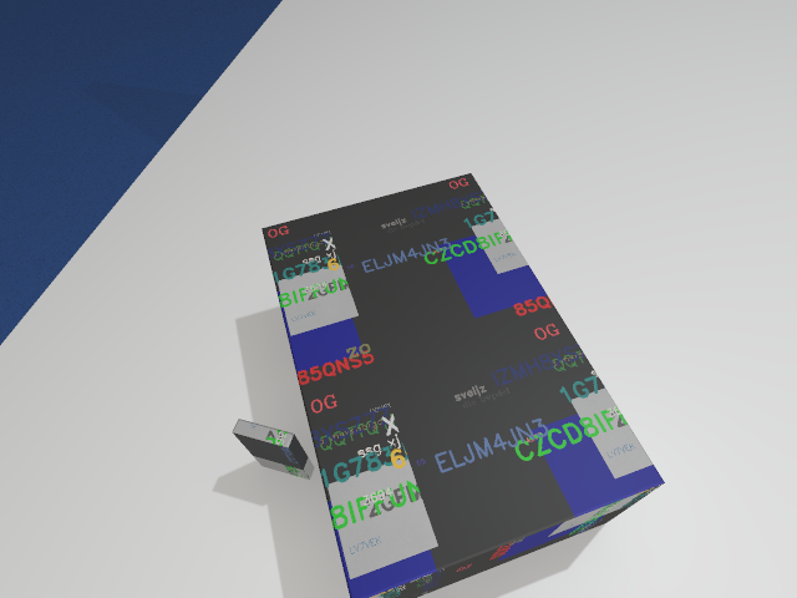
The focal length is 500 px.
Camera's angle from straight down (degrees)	35 degrees
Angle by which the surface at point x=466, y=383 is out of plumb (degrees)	90 degrees
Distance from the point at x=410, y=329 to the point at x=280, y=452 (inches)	3 in
